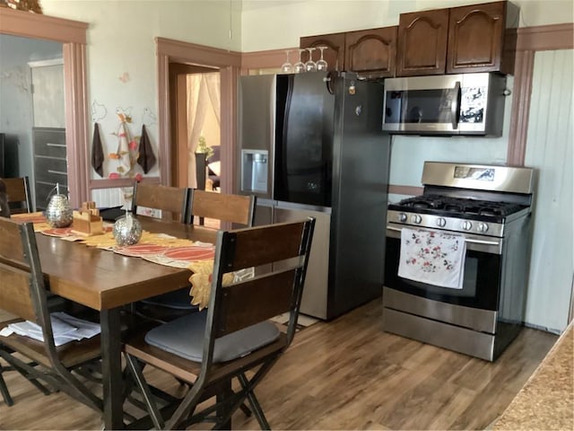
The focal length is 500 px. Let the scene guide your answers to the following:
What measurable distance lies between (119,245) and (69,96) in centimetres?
208

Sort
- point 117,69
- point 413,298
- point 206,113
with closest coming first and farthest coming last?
point 413,298 < point 117,69 < point 206,113

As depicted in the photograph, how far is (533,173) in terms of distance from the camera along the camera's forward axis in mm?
3244

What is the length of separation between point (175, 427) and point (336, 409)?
0.97 meters

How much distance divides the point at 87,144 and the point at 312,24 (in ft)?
6.91

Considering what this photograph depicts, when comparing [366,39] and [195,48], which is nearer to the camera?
[366,39]

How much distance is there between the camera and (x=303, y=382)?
104 inches

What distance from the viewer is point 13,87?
5223 millimetres

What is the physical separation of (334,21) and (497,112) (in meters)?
1.59

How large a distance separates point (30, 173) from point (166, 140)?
1871mm

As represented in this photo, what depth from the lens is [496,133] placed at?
338 cm

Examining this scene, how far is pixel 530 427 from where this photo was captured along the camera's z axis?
2.23ft

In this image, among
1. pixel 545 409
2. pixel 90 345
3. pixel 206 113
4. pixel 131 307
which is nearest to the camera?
pixel 545 409

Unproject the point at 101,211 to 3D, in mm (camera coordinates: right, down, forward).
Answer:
(-1059, -23, 2877)

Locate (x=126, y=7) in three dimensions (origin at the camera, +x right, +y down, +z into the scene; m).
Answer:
(-1.24, -1.60, 3.87)

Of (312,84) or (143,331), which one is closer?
(143,331)

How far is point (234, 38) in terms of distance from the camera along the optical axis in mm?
4770

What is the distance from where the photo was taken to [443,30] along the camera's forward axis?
3.25 metres

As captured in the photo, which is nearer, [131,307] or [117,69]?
[131,307]

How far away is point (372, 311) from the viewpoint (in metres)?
3.77

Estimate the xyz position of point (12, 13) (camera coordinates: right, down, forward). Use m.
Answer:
(-1.76, -1.29, 3.22)

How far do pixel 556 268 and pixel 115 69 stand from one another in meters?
3.47

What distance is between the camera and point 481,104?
10.4ft
